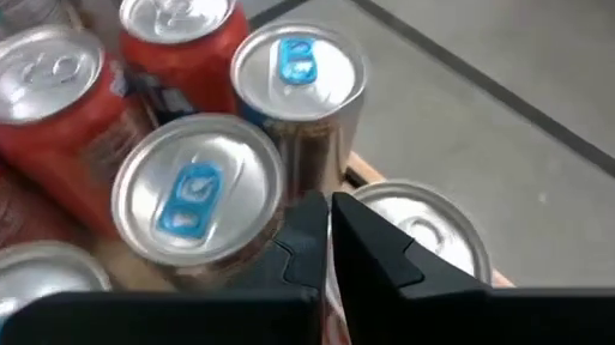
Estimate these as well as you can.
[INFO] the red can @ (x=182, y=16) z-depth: 18.3 centimetres
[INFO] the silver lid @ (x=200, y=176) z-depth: 12.3 centimetres
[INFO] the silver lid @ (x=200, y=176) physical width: 5.3 centimetres
